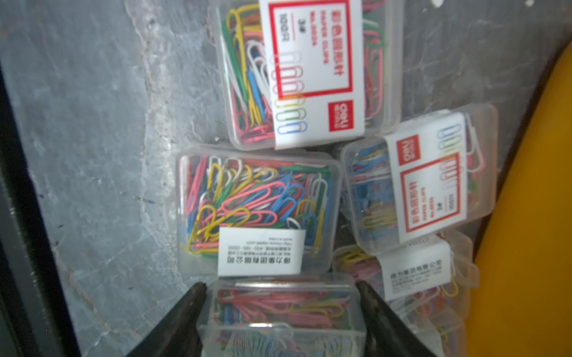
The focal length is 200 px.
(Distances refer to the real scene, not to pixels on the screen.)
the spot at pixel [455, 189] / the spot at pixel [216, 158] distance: 0.107 m
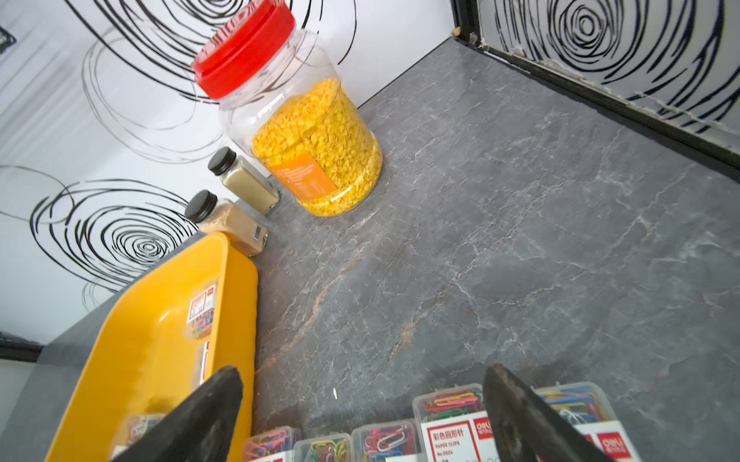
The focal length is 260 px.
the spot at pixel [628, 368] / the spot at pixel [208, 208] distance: 0.413 m
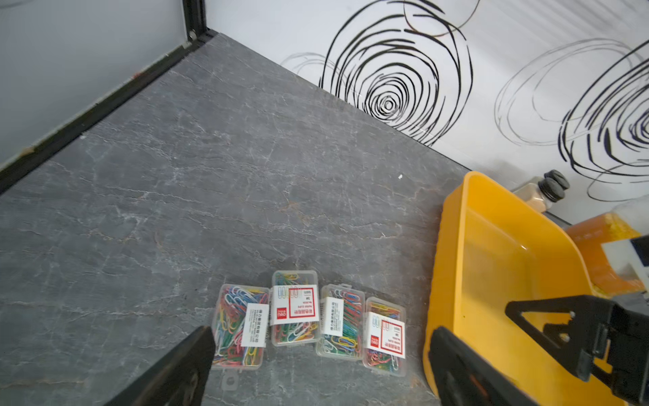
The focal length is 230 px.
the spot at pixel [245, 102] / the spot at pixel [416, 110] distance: 0.372 m
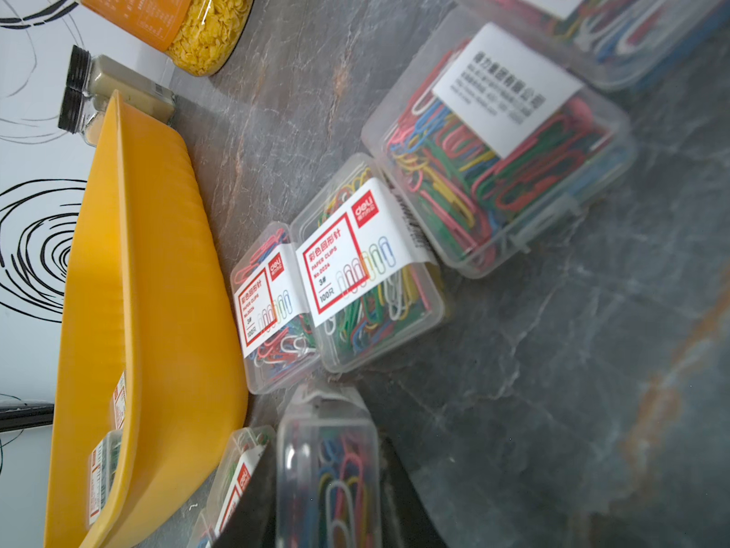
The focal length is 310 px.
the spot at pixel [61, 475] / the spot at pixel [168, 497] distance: 0.190 m
